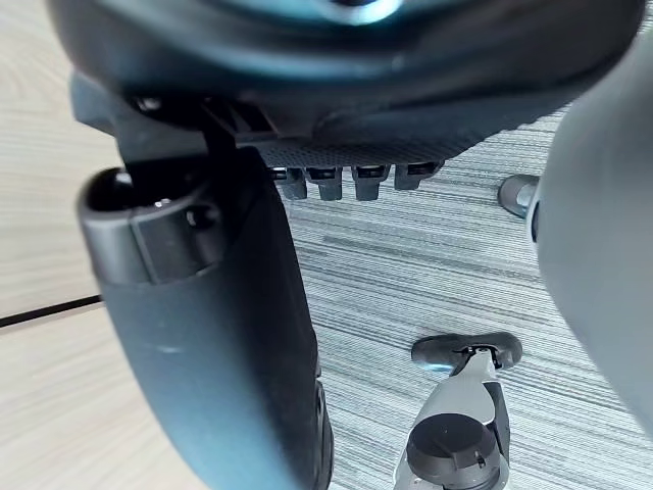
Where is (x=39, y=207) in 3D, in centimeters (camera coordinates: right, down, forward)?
(-33.1, -4.6, 34.4)

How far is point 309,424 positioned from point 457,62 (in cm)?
8.2

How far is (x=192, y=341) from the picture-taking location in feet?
0.18

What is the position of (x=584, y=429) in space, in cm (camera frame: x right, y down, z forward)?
(43.8, 31.6, 52.9)

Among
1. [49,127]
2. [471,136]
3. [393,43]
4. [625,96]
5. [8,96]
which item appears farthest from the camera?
[49,127]

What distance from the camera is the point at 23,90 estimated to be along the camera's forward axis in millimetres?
307

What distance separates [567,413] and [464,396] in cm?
30.8

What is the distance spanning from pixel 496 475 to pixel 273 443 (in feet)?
1.12

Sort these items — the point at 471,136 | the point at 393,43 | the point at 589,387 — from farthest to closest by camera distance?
the point at 589,387 → the point at 471,136 → the point at 393,43

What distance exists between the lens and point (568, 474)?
0.55 m

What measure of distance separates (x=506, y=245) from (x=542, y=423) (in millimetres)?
329

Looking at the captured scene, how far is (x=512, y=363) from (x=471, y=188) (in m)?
0.31

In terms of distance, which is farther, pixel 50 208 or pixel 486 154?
pixel 486 154

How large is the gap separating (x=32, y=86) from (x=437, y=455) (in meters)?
0.56

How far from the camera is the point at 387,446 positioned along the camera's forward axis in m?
0.66

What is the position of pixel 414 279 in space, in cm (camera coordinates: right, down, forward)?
(15.9, 6.0, 59.5)

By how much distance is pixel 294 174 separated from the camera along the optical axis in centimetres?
12.1

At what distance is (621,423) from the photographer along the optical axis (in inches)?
20.05

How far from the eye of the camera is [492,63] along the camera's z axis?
0.04 metres

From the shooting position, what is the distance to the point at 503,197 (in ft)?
1.69

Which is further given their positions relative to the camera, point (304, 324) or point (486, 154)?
point (486, 154)

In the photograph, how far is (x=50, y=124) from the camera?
0.34 meters

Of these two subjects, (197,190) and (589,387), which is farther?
(589,387)
